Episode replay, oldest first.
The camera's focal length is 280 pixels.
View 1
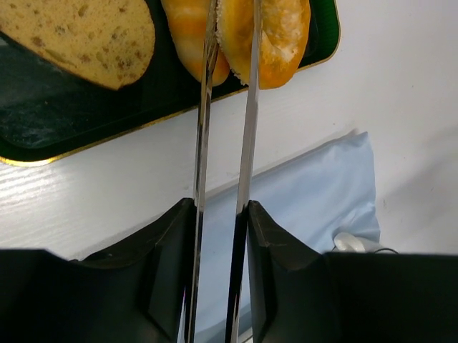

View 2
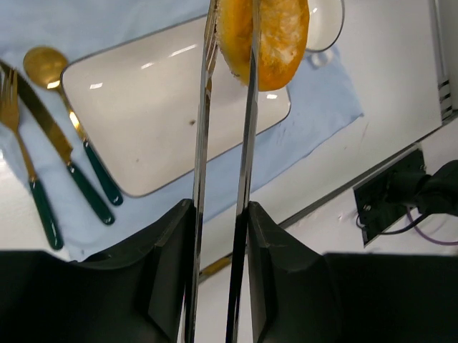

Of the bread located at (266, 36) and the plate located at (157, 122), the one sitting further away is the plate.
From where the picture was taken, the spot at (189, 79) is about 34 cm away.
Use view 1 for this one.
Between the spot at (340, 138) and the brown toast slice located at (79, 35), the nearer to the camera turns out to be the brown toast slice located at (79, 35).
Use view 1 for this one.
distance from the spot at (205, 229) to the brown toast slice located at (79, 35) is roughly 17 cm
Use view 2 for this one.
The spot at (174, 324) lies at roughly 11 cm from the camera.
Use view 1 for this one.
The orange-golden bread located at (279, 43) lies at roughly 20 cm from the camera.
